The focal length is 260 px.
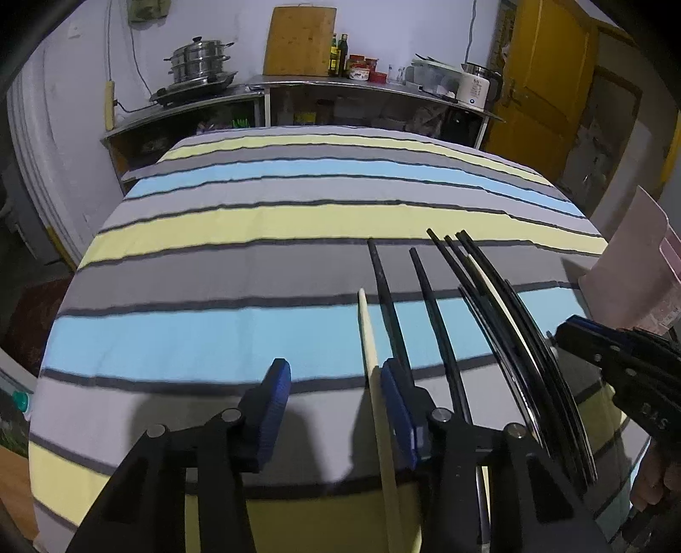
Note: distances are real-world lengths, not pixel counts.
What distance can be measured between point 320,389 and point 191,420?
0.068m

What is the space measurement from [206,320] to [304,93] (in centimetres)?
131.9

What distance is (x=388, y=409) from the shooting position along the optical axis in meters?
0.097

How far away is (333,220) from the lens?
0.658 feet

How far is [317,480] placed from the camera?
0.095 metres

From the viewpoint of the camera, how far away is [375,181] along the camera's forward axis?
0.814ft

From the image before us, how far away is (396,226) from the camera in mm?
203

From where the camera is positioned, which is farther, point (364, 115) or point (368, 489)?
point (364, 115)

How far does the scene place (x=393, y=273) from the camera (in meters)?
0.171

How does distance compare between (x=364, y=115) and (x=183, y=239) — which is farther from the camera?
(x=364, y=115)

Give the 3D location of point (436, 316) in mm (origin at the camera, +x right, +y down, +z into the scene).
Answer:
(61, 12, 152)

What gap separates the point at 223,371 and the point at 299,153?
0.266 metres

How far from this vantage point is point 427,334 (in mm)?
145

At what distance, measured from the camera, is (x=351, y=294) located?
0.158m

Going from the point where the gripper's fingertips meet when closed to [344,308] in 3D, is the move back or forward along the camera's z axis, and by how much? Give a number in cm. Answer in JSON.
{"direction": "forward", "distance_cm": 2.0}

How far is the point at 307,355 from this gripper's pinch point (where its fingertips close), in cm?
1.6

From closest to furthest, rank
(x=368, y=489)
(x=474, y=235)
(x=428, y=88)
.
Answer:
(x=368, y=489), (x=474, y=235), (x=428, y=88)

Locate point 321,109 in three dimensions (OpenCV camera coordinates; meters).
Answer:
(-0.079, -0.949, 1.076)

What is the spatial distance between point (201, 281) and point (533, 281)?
262 millimetres

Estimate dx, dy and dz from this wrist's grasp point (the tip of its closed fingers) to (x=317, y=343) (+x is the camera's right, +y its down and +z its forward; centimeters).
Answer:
(-1.0, -1.0, 0.6)

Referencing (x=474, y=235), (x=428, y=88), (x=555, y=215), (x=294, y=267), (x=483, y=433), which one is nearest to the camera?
(x=483, y=433)

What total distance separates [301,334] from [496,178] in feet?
1.256

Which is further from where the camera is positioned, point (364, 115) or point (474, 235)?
point (364, 115)

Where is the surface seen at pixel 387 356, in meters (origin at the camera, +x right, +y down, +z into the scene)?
(0.027, 0.032, 0.135)

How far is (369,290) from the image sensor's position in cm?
16.1

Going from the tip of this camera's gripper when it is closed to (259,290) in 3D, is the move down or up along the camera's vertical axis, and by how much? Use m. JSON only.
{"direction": "up", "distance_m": 0.039}

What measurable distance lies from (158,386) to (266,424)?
3.09 inches
